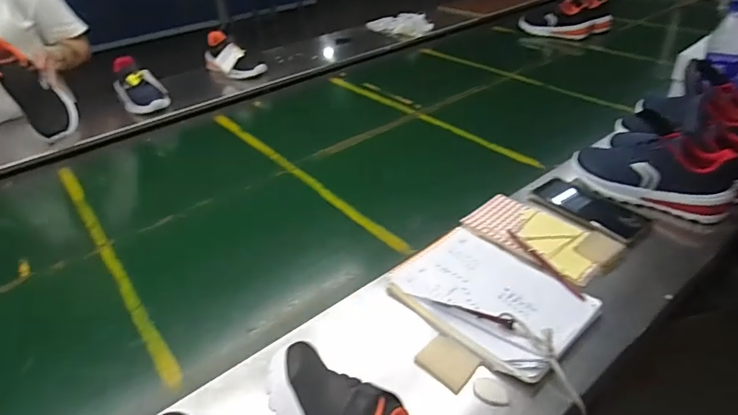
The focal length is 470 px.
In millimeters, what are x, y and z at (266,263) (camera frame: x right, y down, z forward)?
(-196, 107, 892)

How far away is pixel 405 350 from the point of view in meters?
0.53

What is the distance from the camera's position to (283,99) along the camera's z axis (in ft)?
4.90

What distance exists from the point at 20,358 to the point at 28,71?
659 millimetres

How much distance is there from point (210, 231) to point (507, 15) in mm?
1320

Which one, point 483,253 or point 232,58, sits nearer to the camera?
point 483,253

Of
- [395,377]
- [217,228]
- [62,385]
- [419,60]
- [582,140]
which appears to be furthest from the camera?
[419,60]

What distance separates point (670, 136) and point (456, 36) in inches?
41.93

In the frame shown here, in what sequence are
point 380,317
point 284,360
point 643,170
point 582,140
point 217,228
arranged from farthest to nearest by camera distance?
point 582,140
point 217,228
point 643,170
point 380,317
point 284,360

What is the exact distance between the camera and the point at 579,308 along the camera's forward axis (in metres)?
0.54

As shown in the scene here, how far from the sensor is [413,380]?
49.3cm

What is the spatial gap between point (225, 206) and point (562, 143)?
3.146 ft

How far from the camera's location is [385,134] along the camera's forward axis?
3.304 feet

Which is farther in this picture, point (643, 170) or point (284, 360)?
point (643, 170)

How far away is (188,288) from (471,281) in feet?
1.65

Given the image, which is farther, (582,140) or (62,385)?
(582,140)

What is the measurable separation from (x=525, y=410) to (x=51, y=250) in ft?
3.98

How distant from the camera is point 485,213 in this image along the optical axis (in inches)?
27.82

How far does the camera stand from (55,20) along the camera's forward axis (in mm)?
1180

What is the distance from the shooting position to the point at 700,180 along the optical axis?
0.66m

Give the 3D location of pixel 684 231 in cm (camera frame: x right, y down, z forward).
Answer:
(45.9, 3.5, 68.1)

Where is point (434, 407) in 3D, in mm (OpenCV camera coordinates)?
(65, 198, 462)

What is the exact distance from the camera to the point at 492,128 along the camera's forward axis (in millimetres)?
1470
